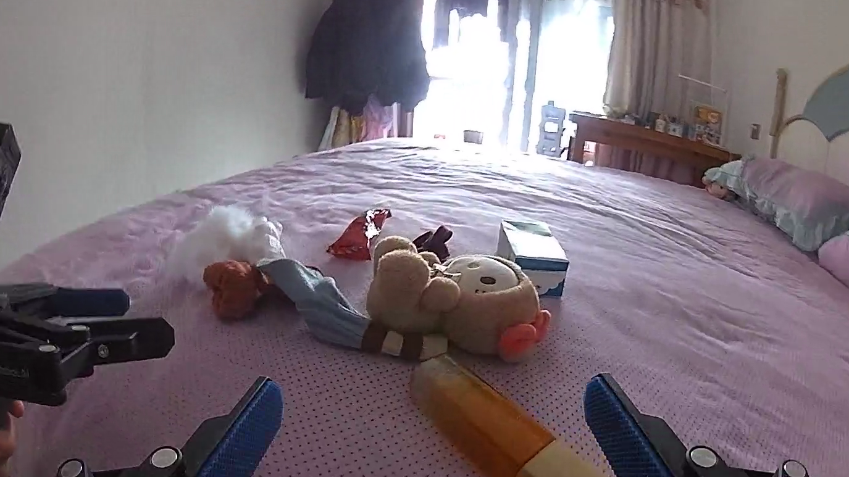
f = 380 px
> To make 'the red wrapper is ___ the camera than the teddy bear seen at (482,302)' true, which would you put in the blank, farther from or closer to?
farther from
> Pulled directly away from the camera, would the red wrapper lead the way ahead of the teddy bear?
yes
